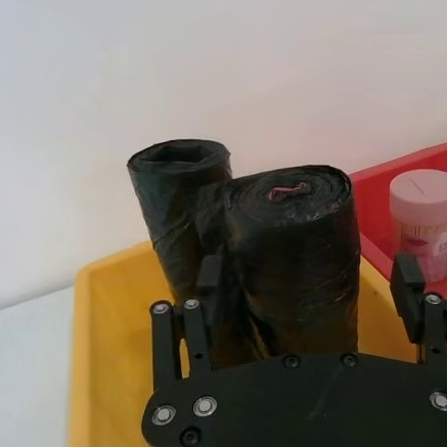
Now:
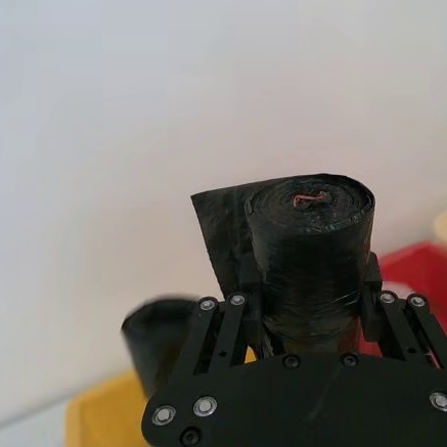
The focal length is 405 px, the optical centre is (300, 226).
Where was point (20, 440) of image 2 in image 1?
[38, 314]
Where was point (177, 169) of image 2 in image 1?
[197, 34]
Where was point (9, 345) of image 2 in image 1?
[22, 219]
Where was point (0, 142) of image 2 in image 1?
out of view
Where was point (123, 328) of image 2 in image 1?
[125, 162]
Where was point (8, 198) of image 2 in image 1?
[10, 51]
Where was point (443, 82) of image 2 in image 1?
out of view
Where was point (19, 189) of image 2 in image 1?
[22, 41]
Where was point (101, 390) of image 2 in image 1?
[112, 260]
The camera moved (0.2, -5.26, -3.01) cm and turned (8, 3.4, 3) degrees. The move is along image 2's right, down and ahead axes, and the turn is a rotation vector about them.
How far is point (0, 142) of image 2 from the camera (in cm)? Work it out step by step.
In image 1: out of view, so can't triangulate
Depth ≈ 30.4 cm
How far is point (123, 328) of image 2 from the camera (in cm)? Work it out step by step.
In image 1: (125, 162)
Lens distortion: small
With the camera's turn undone = (125, 162) rotated by (-8, -3.4, -3) degrees = (96, 228)
Disparity in y = 228 − 328 = -100 px
Pixels from centre = 228 − 226 = 2 px
Depth = (focal length × move down − pixels from centre × move ahead) ÷ disparity = (405 × (-5.26) − 2 × (-3.01)) ÷ (-100) = (-2130.3 − (-6.02)) ÷ (-100) = -2124.28 ÷ (-100) = 21.2 cm
